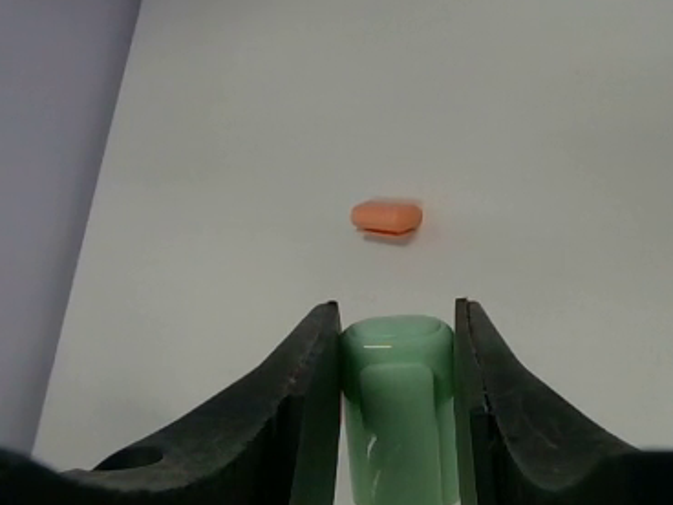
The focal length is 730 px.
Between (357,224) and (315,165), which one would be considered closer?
(357,224)

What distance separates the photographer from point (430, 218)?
42.3 centimetres

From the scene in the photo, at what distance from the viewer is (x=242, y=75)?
0.615 meters

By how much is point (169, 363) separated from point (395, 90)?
0.285 meters

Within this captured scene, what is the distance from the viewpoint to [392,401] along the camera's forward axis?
144 millimetres

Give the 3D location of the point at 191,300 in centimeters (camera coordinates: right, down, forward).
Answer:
(-11.3, 3.8, 59.1)

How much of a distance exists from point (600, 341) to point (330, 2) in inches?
13.60

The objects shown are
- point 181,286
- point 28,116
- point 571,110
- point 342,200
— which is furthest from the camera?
point 28,116

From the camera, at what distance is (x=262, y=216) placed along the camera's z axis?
0.547 m

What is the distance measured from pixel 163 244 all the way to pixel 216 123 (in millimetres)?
113

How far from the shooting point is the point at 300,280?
0.497 meters

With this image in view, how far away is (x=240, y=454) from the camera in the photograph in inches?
3.06

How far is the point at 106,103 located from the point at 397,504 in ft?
2.402

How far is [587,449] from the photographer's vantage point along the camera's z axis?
75mm

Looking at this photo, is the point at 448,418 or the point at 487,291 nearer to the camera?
the point at 448,418

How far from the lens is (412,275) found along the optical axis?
0.424 metres

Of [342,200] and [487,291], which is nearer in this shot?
[487,291]

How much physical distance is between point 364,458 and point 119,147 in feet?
2.164

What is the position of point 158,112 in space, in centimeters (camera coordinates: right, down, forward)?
(-16.8, -13.4, 71.1)

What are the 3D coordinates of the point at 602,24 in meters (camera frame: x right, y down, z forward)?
(0.140, -0.120, 0.363)

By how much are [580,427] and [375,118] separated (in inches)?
16.23

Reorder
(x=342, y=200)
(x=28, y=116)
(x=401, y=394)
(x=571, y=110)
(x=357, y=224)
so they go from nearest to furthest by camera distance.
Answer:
1. (x=401, y=394)
2. (x=571, y=110)
3. (x=357, y=224)
4. (x=342, y=200)
5. (x=28, y=116)

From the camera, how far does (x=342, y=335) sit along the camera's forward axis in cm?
13.8
